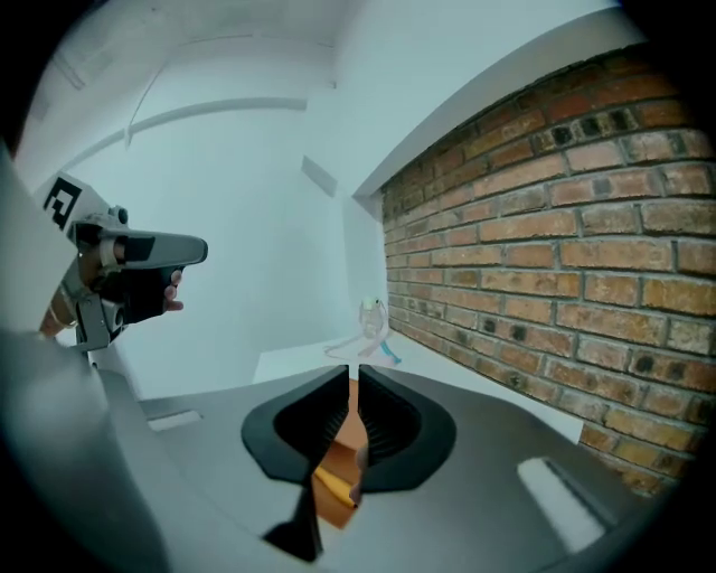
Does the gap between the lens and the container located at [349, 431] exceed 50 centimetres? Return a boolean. false
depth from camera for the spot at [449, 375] around 40.8 centimetres
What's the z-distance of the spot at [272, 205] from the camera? around 76.7 centimetres
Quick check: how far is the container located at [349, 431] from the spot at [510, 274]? around 45.9 centimetres
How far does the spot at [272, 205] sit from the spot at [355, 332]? around 77.5 centimetres
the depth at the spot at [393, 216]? around 72.8 centimetres
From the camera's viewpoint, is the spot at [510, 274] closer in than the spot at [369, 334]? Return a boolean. true
